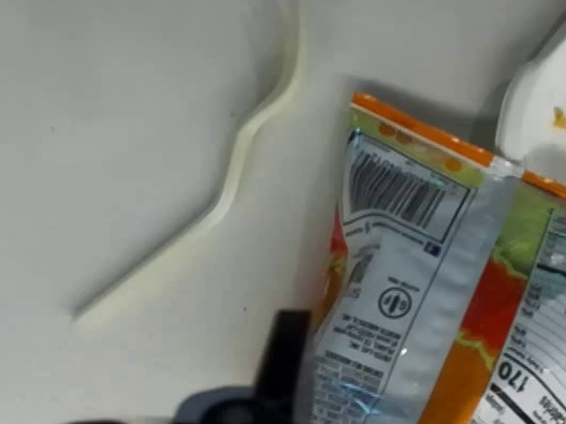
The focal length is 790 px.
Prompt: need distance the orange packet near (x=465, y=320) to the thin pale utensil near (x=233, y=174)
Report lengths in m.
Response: 0.098 metres

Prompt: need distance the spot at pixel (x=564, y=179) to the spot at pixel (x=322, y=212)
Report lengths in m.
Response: 0.092 metres

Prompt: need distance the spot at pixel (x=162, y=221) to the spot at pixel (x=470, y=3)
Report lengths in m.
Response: 0.137 metres

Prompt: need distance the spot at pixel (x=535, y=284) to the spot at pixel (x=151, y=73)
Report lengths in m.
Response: 0.148 metres

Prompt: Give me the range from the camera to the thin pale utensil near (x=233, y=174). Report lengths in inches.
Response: 10.9 inches

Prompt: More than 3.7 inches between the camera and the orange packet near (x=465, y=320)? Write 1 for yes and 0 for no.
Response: 1

